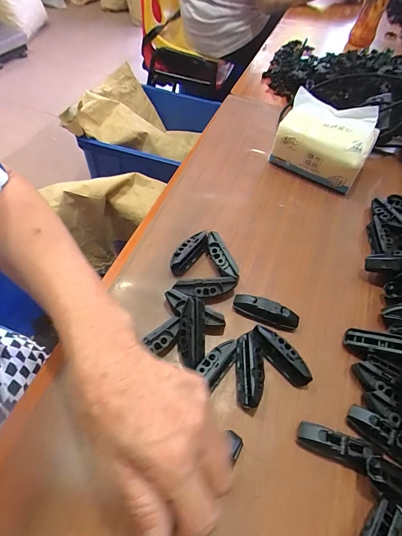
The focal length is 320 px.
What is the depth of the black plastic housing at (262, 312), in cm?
34.9
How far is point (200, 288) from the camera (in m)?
0.347
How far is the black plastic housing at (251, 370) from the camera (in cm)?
30.9
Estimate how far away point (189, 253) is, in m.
0.376
